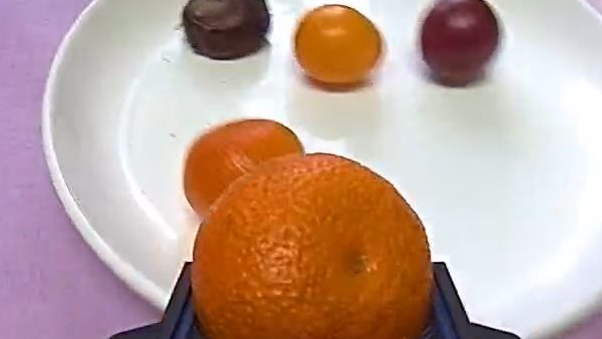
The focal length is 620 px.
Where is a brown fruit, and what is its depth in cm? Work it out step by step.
Location: (227, 18)
Endpoints: (181, 21), (270, 21)
Apparent span = 270 − 181 = 89 px
True span ≈ 4.1 cm
Depth = focal length × true span / apparent span = 620 × 4.1 / 89 = 28.6 cm
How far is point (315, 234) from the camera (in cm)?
9.9
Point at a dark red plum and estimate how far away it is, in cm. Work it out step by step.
Location: (460, 38)
Endpoints: (417, 39), (500, 39)
Apparent span = 500 − 417 = 83 px
True span ≈ 3.7 cm
Depth = focal length × true span / apparent span = 620 × 3.7 / 83 = 27.6 cm
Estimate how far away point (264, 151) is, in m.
0.201
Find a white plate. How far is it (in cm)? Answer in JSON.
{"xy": [523, 192], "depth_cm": 23.7}
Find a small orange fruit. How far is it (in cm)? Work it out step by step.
Location: (338, 43)
Endpoints: (292, 48), (384, 48)
Apparent span = 384 − 292 = 92 px
True span ≈ 3.9 cm
Depth = focal length × true span / apparent span = 620 × 3.9 / 92 = 26.3 cm
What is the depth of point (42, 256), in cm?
21.1
